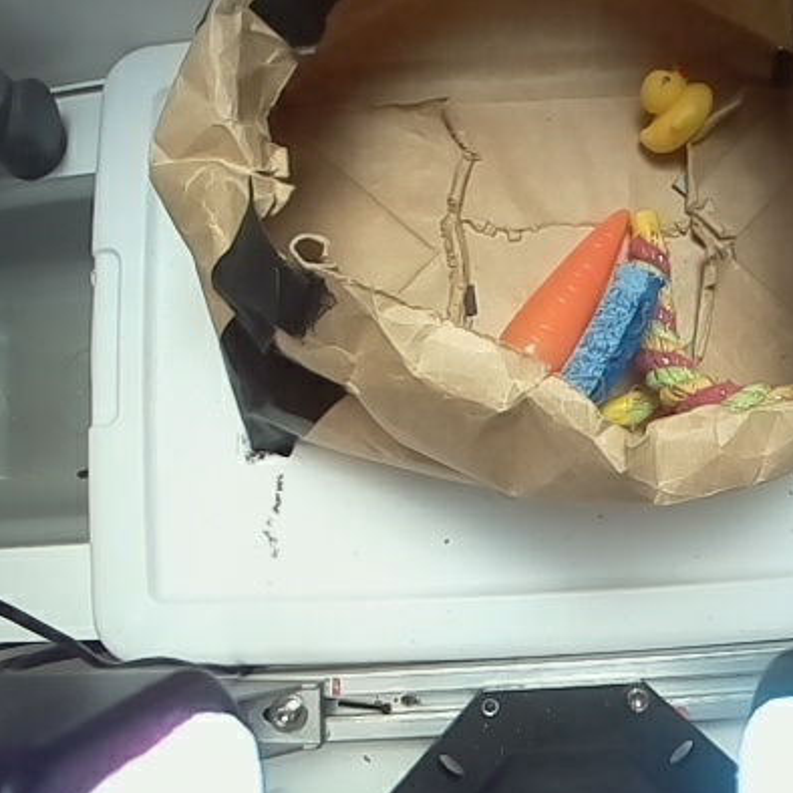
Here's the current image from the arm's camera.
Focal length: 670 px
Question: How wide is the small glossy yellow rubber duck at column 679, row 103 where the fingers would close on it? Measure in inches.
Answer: 1.1 in

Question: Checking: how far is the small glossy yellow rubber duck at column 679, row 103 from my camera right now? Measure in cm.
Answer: 28.5 cm

